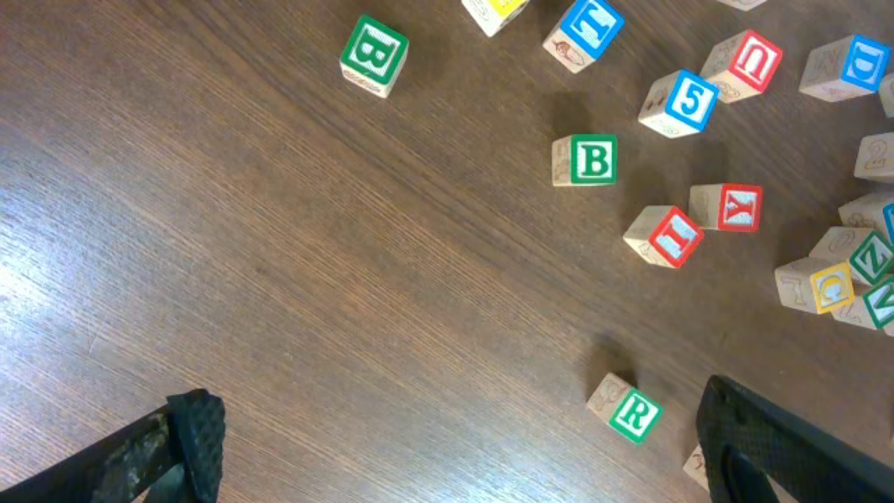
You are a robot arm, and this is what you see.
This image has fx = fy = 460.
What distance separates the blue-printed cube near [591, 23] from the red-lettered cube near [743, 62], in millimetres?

Roughly 106 millimetres

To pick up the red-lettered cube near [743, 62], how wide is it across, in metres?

Roughly 0.042 metres

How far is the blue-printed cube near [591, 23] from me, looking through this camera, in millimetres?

Roughly 270 millimetres

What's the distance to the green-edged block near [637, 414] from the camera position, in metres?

Roughly 0.299 metres

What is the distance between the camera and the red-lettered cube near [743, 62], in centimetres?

Roughly 28.7 centimetres

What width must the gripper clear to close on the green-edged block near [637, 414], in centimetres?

Roughly 2.8 centimetres

